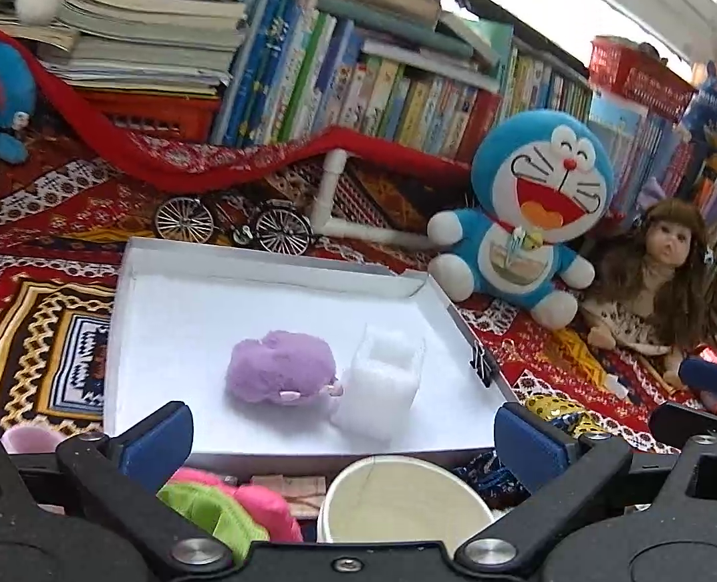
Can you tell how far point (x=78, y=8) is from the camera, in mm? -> 373 mm
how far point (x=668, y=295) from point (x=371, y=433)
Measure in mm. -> 495 mm
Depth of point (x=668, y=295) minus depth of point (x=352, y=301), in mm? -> 105 mm
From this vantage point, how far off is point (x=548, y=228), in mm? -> 533 mm
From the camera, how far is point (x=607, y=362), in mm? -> 560 mm
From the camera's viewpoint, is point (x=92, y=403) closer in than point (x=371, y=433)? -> Yes
